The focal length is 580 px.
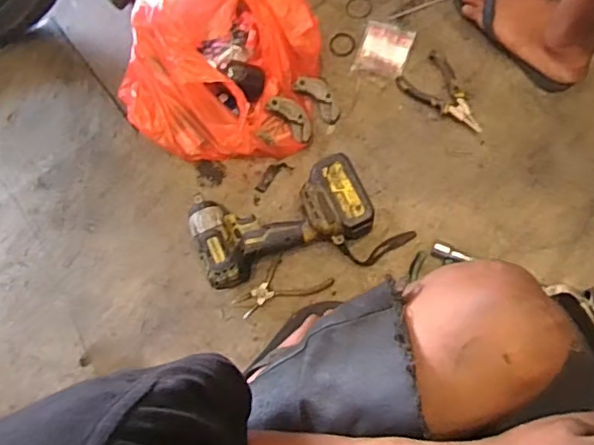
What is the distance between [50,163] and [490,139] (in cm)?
71.6

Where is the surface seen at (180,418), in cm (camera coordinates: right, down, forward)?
(-5.2, 8.7, 25.7)

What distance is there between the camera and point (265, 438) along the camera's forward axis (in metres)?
0.45

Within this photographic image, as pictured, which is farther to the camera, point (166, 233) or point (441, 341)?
point (166, 233)

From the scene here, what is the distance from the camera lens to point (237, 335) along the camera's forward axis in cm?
86.6

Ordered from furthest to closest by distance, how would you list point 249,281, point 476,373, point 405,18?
point 405,18 > point 249,281 > point 476,373

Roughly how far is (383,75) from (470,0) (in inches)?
7.49

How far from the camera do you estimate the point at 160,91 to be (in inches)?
36.02

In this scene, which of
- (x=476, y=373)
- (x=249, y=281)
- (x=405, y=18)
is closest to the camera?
(x=476, y=373)

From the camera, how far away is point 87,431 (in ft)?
0.69

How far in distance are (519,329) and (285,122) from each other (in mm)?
584

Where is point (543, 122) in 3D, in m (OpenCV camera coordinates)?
(0.395, -0.160, 0.922)

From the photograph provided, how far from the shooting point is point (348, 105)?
94.7cm

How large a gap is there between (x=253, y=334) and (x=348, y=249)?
192mm

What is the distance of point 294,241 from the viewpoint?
0.85 meters

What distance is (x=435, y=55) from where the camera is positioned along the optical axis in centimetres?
94.4

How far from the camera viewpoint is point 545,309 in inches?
17.48

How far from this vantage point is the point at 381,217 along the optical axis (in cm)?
89.7

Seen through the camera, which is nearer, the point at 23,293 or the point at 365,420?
the point at 365,420

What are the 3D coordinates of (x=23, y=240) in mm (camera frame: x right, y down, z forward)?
(-438, 30, 923)

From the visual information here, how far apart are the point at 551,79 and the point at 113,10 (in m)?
0.76

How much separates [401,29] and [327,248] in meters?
0.40

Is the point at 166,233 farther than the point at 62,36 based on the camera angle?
No
